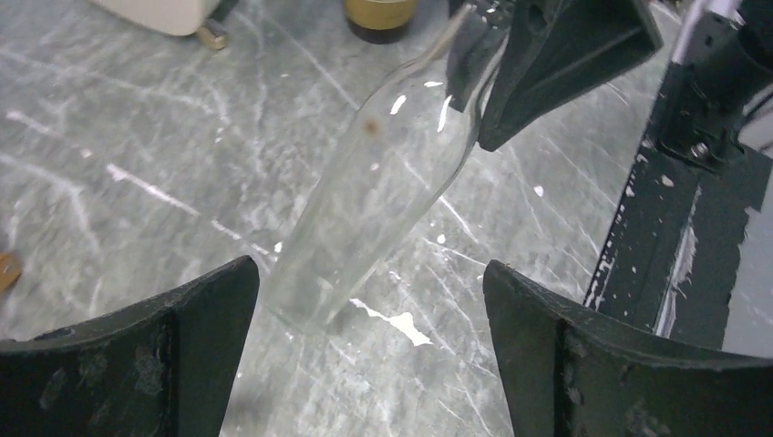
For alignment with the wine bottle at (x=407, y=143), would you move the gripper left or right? Pretty sure it's right.
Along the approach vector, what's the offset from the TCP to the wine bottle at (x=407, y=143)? Close to 1.9 in.
